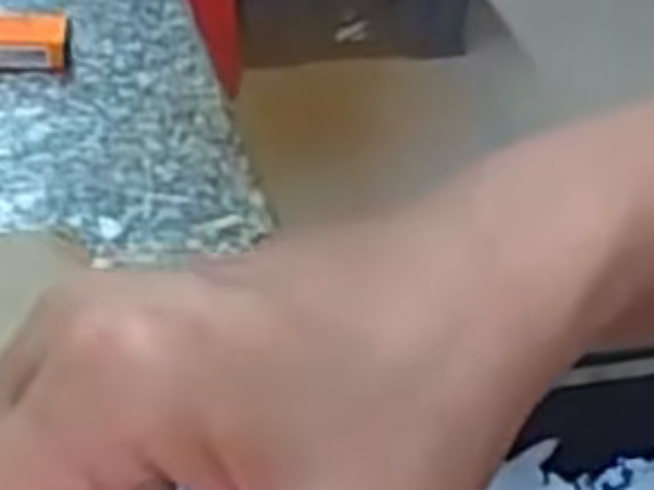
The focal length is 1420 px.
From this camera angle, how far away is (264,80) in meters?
1.980

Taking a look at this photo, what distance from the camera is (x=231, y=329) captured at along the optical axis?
23.2 cm

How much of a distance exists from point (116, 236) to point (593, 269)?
0.653 feet

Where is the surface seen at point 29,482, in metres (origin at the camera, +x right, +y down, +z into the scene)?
(-0.049, 0.039, 0.230)

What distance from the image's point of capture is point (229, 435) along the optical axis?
22.9 centimetres

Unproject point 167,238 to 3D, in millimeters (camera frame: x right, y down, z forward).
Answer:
(-48, -2, 427)

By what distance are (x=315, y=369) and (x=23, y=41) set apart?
30.0 centimetres

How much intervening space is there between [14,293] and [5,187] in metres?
0.057

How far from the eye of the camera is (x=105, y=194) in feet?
1.455

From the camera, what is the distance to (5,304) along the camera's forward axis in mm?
393

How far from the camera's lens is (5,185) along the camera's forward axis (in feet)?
1.456

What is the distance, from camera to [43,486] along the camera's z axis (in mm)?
229

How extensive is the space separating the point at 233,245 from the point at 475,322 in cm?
19.3

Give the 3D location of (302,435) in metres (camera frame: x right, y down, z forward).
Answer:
(-0.004, 0.031, 0.232)

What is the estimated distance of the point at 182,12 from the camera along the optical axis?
540 millimetres

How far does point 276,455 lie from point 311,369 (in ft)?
0.050

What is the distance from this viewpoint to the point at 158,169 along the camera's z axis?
457 mm
